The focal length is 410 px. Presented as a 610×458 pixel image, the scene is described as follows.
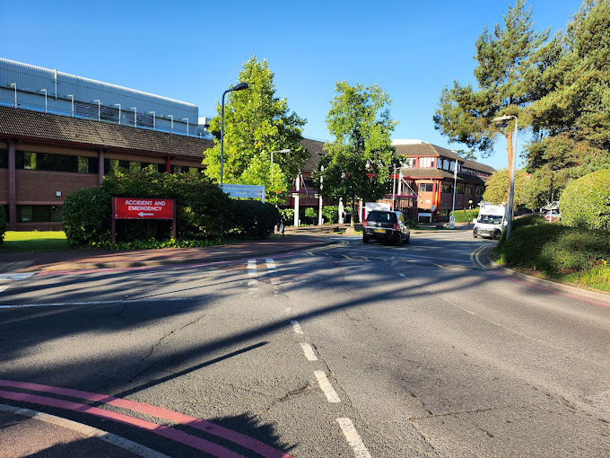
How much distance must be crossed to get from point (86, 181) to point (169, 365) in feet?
97.7

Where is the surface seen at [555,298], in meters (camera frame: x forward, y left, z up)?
(9.82, -5.99, -1.66)

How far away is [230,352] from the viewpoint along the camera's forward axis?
5328 mm

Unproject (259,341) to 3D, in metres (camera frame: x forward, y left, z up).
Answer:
(5.78, 0.64, -1.58)

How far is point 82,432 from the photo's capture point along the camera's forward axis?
3.36 metres

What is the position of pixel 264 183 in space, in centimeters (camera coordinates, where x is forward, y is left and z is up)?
(2809, 279, 309)

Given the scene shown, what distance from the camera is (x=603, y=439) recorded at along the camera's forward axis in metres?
3.55

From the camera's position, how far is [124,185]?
15.8 metres

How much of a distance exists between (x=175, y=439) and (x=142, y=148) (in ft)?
106

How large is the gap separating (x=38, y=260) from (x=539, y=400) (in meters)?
13.2

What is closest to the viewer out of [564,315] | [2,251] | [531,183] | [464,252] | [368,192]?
[564,315]

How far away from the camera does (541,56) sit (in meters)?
25.1

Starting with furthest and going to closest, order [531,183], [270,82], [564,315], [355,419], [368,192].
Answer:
[368,192], [270,82], [531,183], [564,315], [355,419]

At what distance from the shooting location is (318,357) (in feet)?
17.1

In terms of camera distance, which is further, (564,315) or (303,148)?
(303,148)

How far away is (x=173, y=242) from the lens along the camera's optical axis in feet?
54.7

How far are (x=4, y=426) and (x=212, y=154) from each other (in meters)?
27.4

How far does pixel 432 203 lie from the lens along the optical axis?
62.7 metres

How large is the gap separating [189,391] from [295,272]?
311 inches

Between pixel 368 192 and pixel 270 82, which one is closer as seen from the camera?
pixel 270 82

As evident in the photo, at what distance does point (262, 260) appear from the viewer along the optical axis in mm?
14414

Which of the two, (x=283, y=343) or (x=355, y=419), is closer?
(x=355, y=419)

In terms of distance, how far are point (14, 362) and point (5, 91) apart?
36.3 metres
